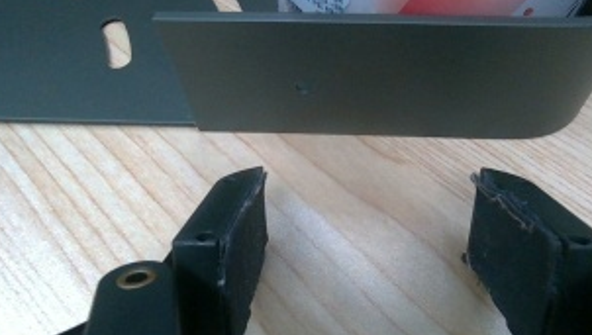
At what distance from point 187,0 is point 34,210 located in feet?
0.296

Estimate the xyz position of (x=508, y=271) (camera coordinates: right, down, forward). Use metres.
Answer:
(0.038, 0.019, 0.073)

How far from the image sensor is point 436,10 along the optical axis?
93mm

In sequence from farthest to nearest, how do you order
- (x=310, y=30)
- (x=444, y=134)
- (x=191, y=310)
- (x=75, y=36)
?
(x=75, y=36) → (x=444, y=134) → (x=310, y=30) → (x=191, y=310)

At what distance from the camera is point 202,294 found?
0.221ft

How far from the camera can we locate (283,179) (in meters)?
0.120

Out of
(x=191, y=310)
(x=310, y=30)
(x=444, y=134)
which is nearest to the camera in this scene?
(x=191, y=310)

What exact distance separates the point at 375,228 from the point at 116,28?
11.6 cm

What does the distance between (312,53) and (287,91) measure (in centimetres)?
1.5

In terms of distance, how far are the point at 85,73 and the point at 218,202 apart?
0.092 m

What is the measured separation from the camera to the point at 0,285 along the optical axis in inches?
4.31

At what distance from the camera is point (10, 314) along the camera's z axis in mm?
105

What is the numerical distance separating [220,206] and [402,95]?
0.058 metres

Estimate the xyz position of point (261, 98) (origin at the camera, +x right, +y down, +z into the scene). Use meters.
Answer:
(-0.009, -0.018, 0.116)

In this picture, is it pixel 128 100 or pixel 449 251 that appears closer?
pixel 449 251

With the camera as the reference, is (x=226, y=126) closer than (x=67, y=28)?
Yes

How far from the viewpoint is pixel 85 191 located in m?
0.123

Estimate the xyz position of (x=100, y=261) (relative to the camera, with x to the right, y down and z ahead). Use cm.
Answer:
(-4.9, 2.4, 11.1)

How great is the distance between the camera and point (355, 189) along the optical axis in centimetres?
11.7

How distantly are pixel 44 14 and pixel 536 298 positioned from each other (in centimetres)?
17.9

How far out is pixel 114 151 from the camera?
0.129 metres

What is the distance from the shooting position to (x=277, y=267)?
10.6 centimetres
